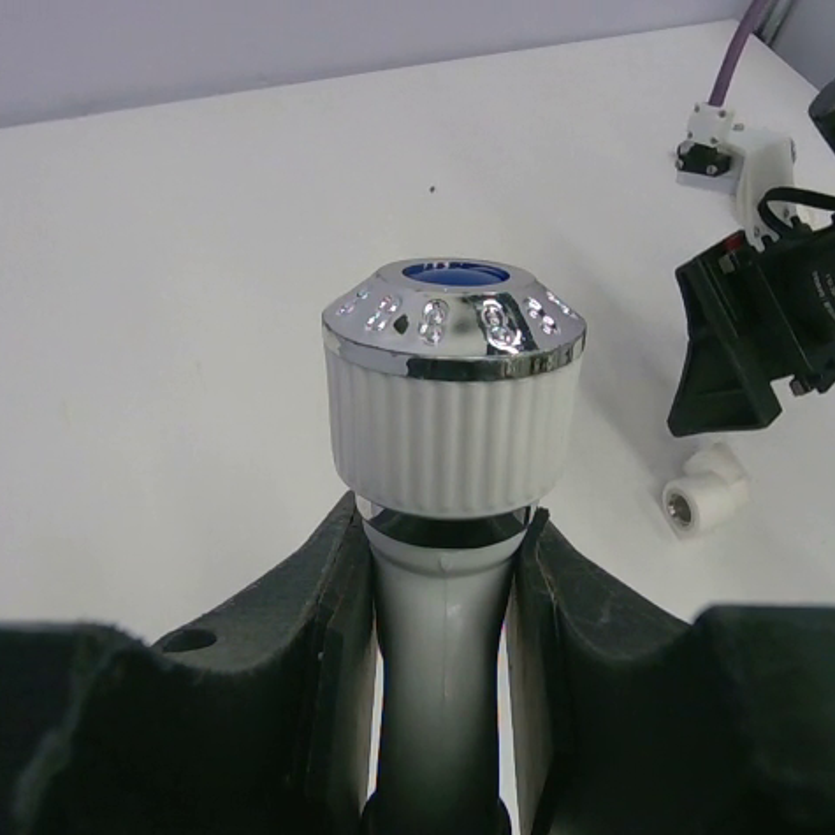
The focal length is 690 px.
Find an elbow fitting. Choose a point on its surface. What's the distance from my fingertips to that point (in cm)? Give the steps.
Where the fingertips would meet: pixel (441, 510), depth: about 14.9 cm
Elbow fitting: pixel (702, 498), depth: about 43.5 cm
Forward = object depth - fingertip depth = 43.5 - 14.9 = 28.6 cm
Right of the fingertips: about 15.8 cm
Down from the fingertips: about 2.8 cm
Straight-line distance = sqrt(forward^2 + right^2 + down^2) = sqrt(28.6^2 + 15.8^2 + 2.8^2) = 32.8 cm
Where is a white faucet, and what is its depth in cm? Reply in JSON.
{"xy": [452, 377], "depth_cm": 8.5}
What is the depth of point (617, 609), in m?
0.084
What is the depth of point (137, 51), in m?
0.565
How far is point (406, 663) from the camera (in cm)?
11.0
